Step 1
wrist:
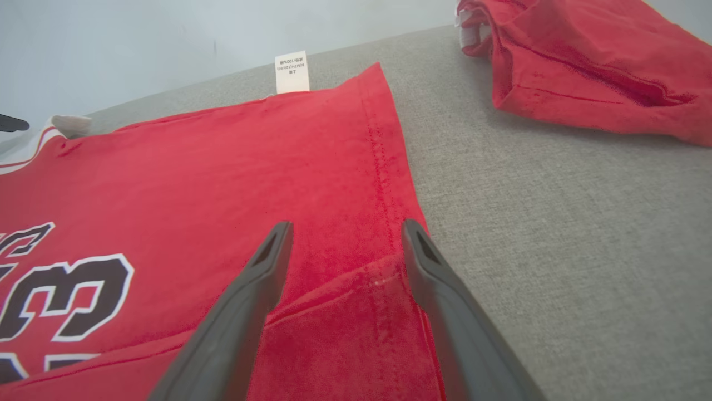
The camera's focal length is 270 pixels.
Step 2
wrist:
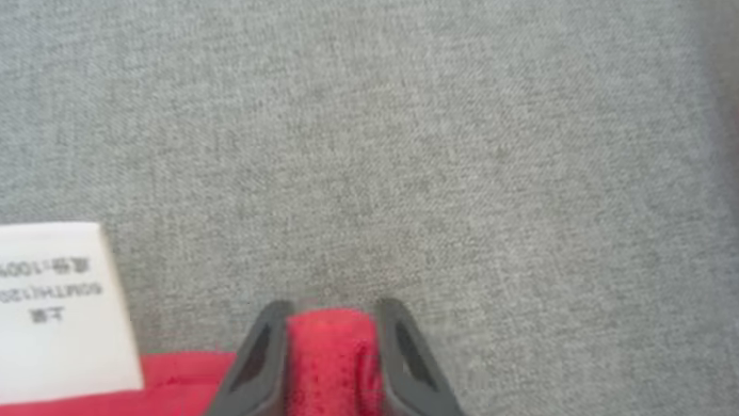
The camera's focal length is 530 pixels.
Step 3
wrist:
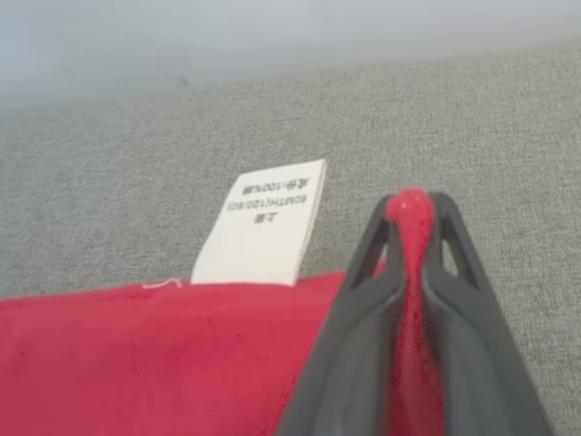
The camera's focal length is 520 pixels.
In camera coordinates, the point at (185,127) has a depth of 27.3 cm.
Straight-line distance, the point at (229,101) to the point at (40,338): 13.7 cm.
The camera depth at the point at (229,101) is 28.1 cm.
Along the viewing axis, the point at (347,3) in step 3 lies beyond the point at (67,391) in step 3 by 19.6 cm.
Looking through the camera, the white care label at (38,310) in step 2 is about 8.3 cm away.
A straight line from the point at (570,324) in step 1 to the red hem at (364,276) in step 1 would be 7.9 cm long.
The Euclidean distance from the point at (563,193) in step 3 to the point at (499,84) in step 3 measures 7.7 cm.
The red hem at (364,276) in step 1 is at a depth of 11.9 cm.
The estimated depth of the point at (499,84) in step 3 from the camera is 23.1 cm.
